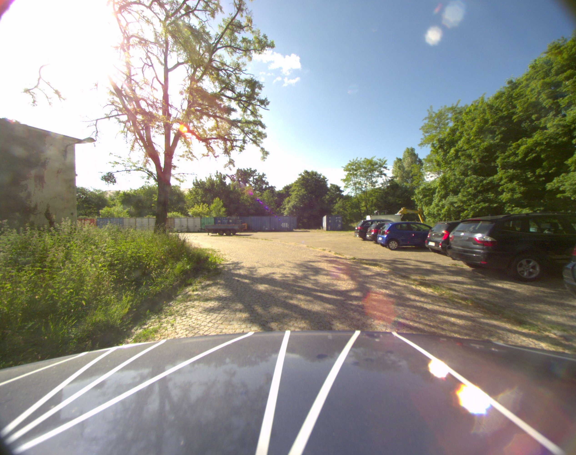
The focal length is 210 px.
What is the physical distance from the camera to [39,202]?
359 inches

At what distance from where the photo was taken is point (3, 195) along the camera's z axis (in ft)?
26.2

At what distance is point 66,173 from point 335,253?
13.9 m

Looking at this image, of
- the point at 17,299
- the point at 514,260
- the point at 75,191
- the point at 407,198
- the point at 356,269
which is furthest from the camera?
the point at 407,198

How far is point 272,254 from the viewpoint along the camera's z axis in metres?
10.9

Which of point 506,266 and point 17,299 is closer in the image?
point 17,299

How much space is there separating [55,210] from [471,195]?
30.4 metres

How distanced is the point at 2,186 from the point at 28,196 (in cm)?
96

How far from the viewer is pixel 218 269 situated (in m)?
7.77

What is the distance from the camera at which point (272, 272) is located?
278 inches

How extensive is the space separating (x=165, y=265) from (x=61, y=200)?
876 centimetres

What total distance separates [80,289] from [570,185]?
989 inches

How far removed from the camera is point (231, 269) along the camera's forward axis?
25.3 feet

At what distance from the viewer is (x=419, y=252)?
33.3 ft

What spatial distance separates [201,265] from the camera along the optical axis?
7847 mm

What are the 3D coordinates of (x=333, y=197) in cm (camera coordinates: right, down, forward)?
(1564, -1042, 7092)

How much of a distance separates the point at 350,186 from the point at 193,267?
45398mm

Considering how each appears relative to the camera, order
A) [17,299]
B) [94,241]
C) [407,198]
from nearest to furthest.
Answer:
[17,299]
[94,241]
[407,198]

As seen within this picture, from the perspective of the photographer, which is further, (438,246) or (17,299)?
(438,246)

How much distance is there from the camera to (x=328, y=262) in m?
8.57

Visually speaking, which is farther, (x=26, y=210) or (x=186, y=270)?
(x=26, y=210)

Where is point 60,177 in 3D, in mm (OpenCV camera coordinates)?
(-10880, -2374, 9915)

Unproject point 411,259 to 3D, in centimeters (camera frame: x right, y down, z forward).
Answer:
(524, 138, 881)
